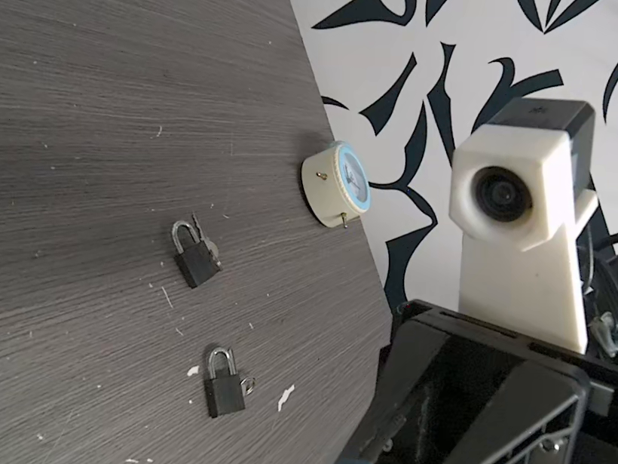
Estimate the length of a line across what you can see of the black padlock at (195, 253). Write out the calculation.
Actual size ≈ 5.3 cm
Opposite edges: (177, 221), (209, 278)
Apparent size = sqrt((209 - 177)^2 + (278 - 221)^2) = 65 px
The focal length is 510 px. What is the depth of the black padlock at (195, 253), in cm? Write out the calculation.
Depth = focal length * actual size / apparent size = 510 * 5.3 / 65 = 41.6 cm
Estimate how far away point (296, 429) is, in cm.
47.9
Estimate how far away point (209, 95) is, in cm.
50.2
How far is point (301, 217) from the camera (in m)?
0.585
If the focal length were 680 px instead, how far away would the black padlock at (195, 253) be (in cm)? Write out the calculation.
Depth = focal length * actual size / apparent size = 680 * 5.3 / 65 = 55.4 cm
